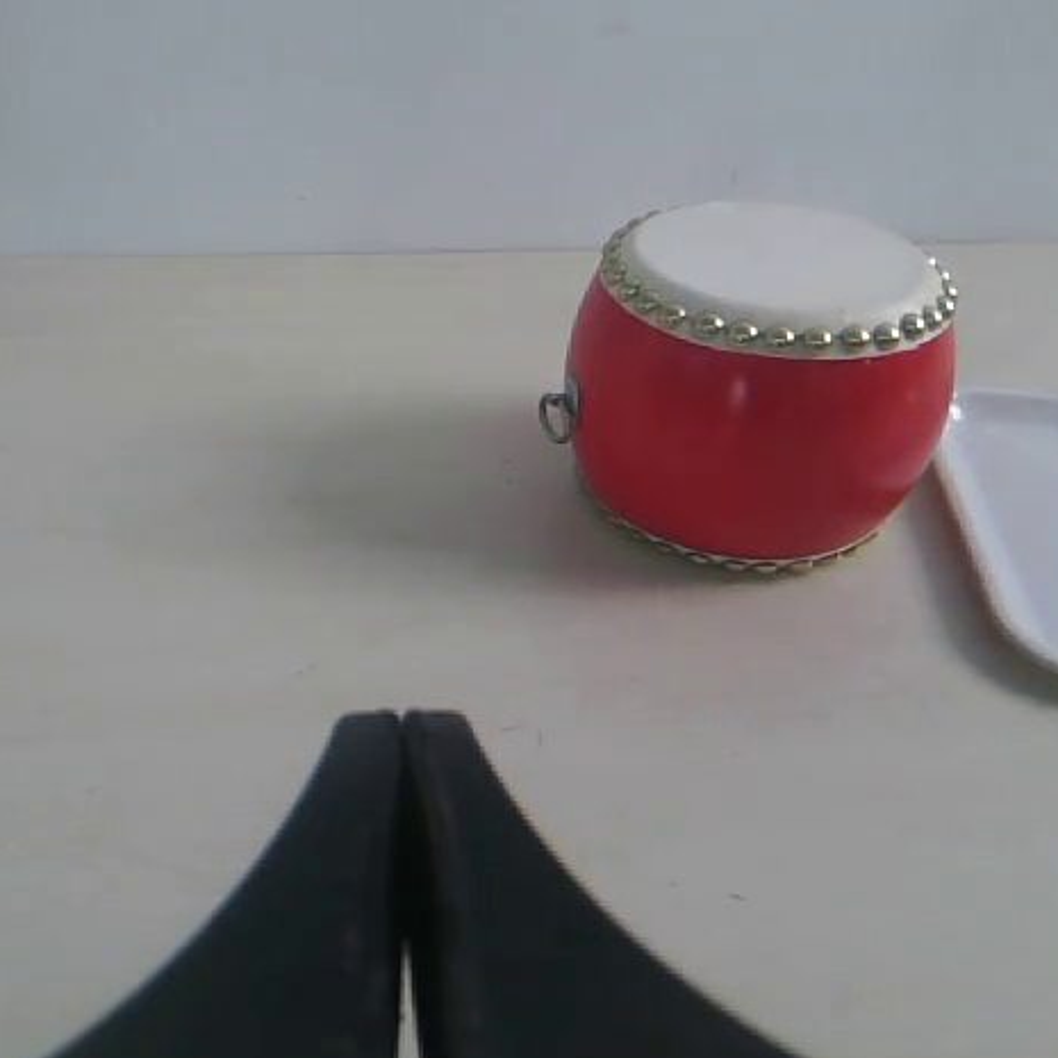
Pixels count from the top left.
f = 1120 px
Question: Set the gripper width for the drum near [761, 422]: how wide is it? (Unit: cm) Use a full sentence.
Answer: Measured across, the drum near [761, 422] comes to 13.3 cm.

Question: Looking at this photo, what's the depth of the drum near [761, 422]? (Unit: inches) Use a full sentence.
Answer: Measured from the camera, the drum near [761, 422] is 14.7 in away.

